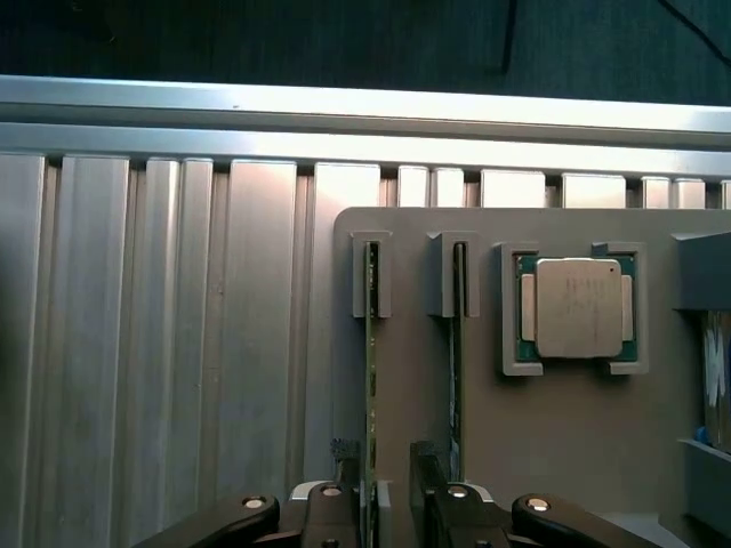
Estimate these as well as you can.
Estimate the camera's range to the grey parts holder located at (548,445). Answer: 204 mm
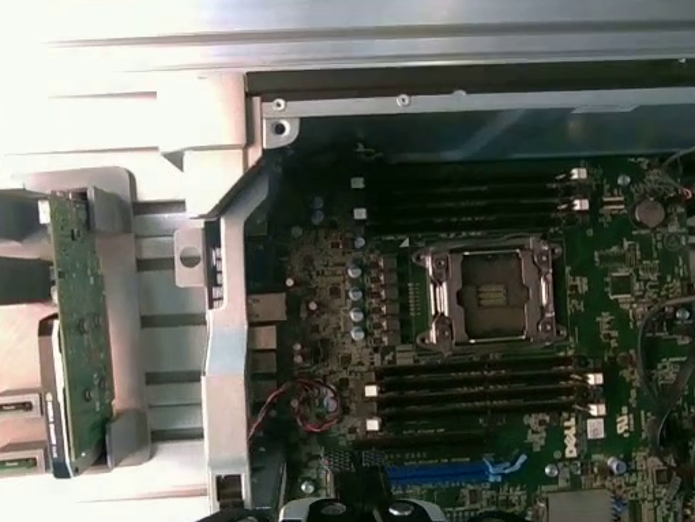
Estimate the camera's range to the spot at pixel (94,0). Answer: 379 mm
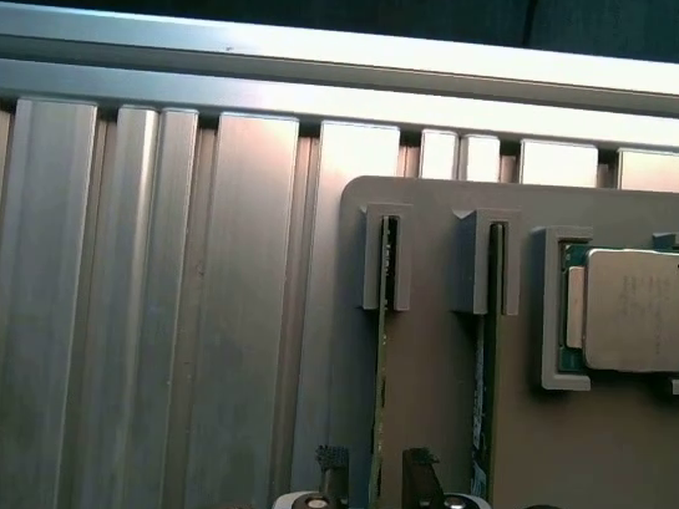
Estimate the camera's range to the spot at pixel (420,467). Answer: 128 mm
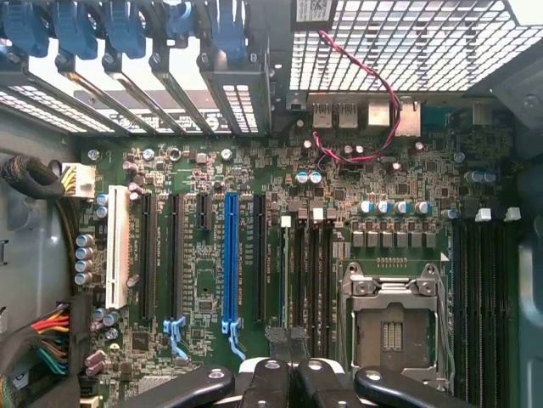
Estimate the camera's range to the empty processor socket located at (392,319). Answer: 238 mm
